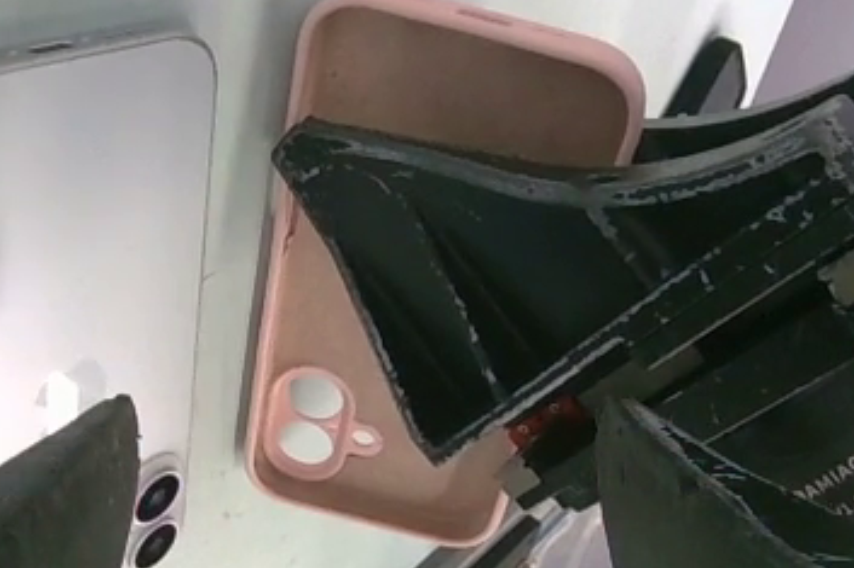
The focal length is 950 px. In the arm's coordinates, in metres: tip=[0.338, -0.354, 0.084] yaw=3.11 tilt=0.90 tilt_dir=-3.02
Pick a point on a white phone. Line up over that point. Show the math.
White phone: at (25, 182)
Spot straight below the gripper: (80, 245)
Offset right in the picture ≈ -0.008 m
Offset up in the picture ≈ 0.020 m
Picture right, in the arm's axes = (cos(yaw), sin(yaw)) = (cos(3.11), sin(3.11)) = (-1.000, 0.032)
Picture up, in the arm's axes = (-sin(yaw), cos(yaw)) = (-0.032, -1.000)
Move = offset right * picture right + offset up * picture up = -0.008 * (-1.000, 0.032) + 0.020 * (-0.032, -1.000) = (0.007, -0.020) m
Goal = tip + move = (0.338, -0.354) + (0.007, -0.020) = (0.345, -0.374) m
Distance to move = sqrt(0.007^2 + (-0.020)^2) = 0.021 m
Lined up to begin with (within 0.02 m)? 0.021 >= 0.02, so no
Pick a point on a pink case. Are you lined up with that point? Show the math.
Pink case: at (402, 61)
Spot straight below the gripper: (80, 245)
Offset right in the picture ≈ 0.072 m
Offset up in the picture ≈ 0.015 m
Picture right, in the arm's axes = (cos(yaw), sin(yaw)) = (cos(3.11), sin(3.11)) = (-1.000, 0.032)
Picture up, in the arm's axes = (-sin(yaw), cos(yaw)) = (-0.032, -1.000)
Move = offset right * picture right + offset up * picture up = 0.072 * (-1.000, 0.032) + 0.015 * (-0.032, -1.000) = (-0.072, -0.013) m
Goal = tip + move = (0.338, -0.354) + (-0.072, -0.013) = (0.266, -0.367) m
Distance to move = sqrt((-0.072)^2 + (-0.013)^2) = 0.073 m
Lined up (within 0.02 m)? 0.073 >= 0.02, so no
